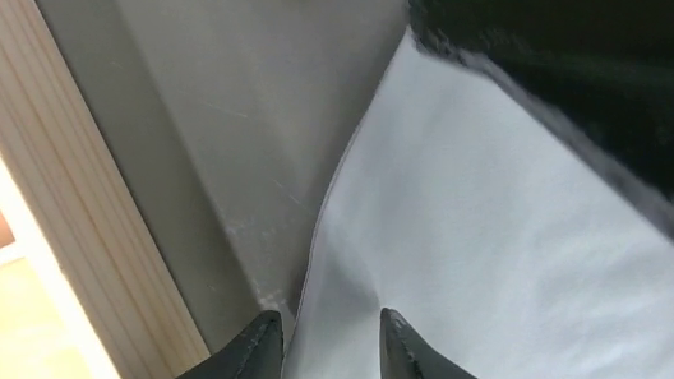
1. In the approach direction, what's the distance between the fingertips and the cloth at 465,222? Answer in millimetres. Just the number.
26
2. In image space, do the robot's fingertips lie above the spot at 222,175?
no
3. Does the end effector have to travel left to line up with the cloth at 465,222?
no
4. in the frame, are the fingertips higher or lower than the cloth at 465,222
lower
